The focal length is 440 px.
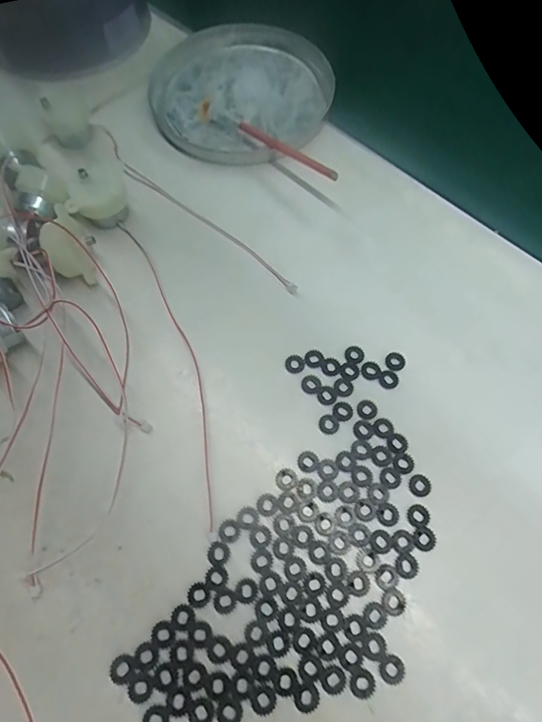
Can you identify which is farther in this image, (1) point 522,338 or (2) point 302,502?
(1) point 522,338

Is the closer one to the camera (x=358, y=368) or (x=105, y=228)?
(x=358, y=368)

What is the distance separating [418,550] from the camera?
20.6cm

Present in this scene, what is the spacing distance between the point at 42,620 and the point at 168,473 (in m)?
0.080

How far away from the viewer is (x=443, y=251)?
277 mm

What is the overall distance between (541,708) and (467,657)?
33mm

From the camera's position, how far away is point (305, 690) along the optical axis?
0.183 meters

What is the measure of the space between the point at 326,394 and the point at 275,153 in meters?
0.173

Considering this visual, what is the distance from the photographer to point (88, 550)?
204 millimetres

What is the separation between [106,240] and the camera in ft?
0.889

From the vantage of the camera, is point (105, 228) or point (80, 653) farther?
point (105, 228)

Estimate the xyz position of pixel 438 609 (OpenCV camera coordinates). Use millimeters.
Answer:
(74, 110, 196)

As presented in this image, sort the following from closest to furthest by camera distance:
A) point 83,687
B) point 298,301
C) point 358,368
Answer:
point 83,687, point 358,368, point 298,301

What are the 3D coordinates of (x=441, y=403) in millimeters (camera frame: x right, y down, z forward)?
(91, 22, 234)

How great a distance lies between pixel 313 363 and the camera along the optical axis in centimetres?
24.3

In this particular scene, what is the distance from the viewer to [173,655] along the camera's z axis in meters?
0.189

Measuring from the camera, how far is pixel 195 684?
0.185 m

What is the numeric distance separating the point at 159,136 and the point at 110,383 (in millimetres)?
208

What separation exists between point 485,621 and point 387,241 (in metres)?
0.211

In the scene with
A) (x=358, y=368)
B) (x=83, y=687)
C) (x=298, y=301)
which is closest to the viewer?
(x=83, y=687)

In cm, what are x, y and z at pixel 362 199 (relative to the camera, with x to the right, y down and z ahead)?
(6.1, -10.7, 29.3)

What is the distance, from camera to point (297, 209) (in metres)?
0.294

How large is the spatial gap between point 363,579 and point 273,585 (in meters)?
0.041
